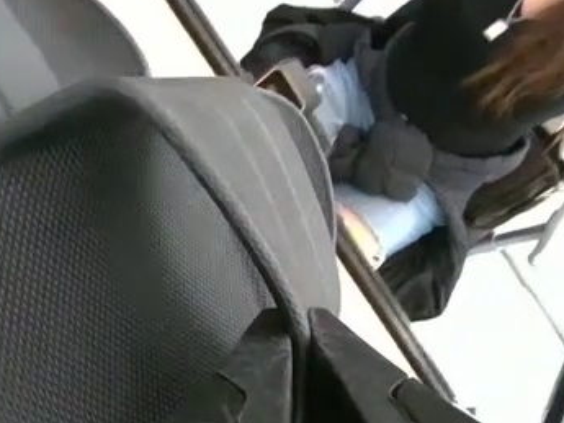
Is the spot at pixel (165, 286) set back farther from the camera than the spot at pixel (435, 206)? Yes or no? No.
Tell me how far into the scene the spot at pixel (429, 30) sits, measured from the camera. 950 millimeters.
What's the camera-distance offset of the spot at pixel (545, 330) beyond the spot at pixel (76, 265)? 2068 millimeters.
